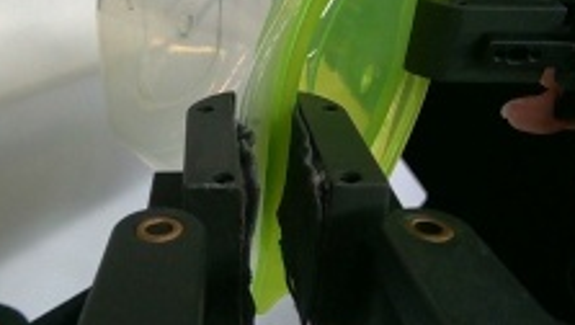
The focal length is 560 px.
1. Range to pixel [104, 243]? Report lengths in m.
0.310 m
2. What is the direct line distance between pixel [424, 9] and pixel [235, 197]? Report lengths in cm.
11.4 cm
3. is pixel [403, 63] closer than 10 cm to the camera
no
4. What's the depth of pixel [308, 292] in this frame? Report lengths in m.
0.084 m
